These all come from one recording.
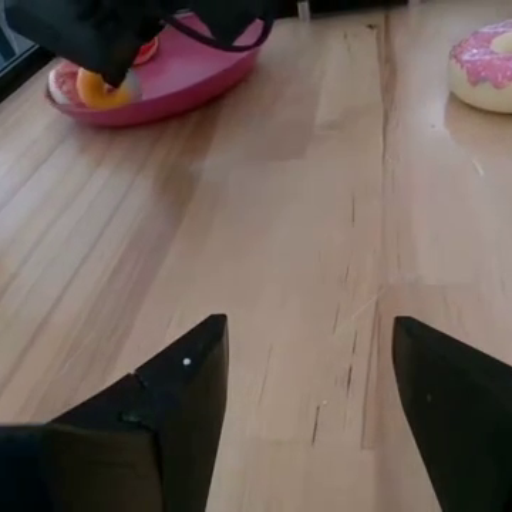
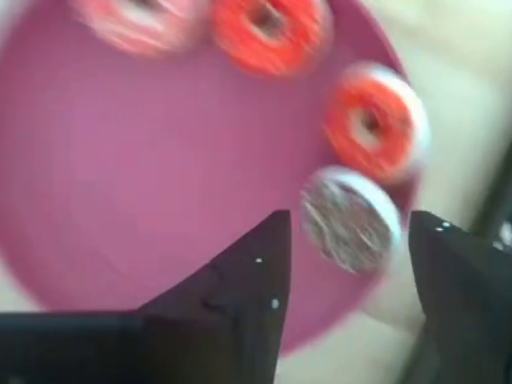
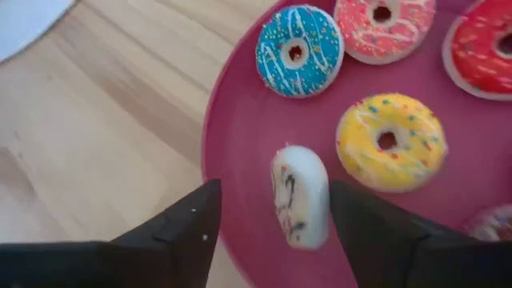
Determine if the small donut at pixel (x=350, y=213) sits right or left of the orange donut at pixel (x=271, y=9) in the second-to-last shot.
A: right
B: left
A
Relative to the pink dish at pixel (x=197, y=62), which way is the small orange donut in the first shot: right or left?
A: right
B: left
B
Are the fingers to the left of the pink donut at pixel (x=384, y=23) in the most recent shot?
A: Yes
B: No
A
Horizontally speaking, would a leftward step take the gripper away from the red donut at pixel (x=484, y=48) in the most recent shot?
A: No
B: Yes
B
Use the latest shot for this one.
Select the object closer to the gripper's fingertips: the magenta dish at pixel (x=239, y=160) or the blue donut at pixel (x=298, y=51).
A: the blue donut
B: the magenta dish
B
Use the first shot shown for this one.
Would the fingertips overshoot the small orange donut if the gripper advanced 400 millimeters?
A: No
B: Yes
B
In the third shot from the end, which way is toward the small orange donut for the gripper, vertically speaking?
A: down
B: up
B
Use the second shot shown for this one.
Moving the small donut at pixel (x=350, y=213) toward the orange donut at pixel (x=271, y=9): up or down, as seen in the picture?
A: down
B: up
B
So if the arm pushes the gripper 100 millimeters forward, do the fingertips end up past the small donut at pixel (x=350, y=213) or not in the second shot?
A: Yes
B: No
A
